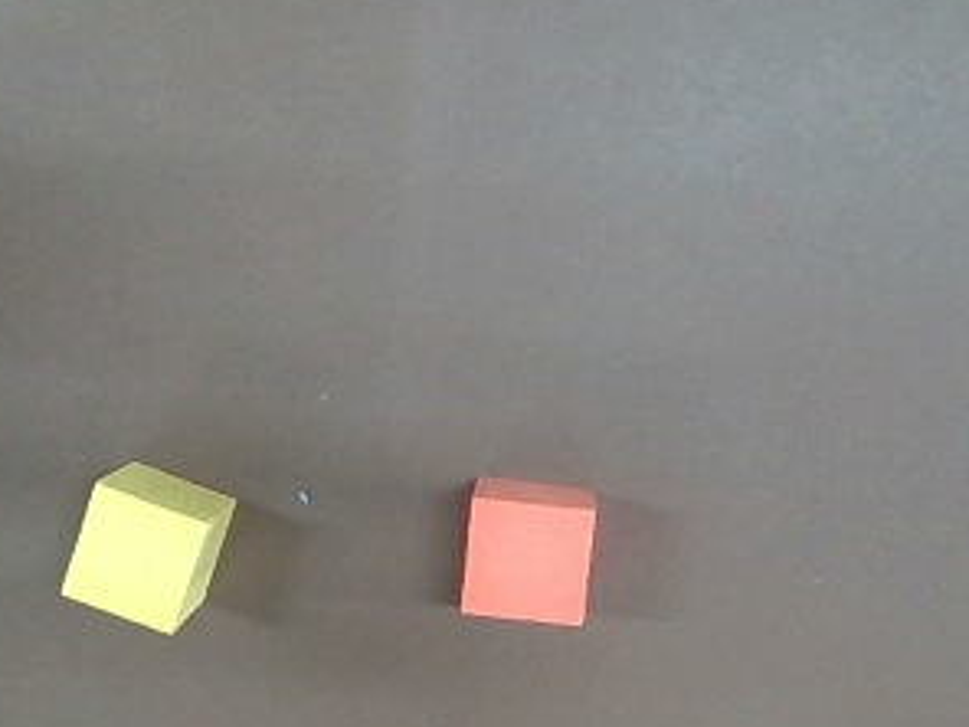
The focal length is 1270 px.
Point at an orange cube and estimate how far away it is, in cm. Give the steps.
Position in the image: (531, 528)
Endpoints: (470, 545), (591, 558)
Span in pixels = sqrt((591 - 470)^2 + (558 - 545)^2) = 122 px
Real span ≈ 6.0 cm
Distance from the camera = focal length * real span / span in pixels = 1270 * 6.0 / 122 = 62.5 cm
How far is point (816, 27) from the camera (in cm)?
63.4
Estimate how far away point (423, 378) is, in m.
0.67
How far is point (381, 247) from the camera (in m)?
0.66
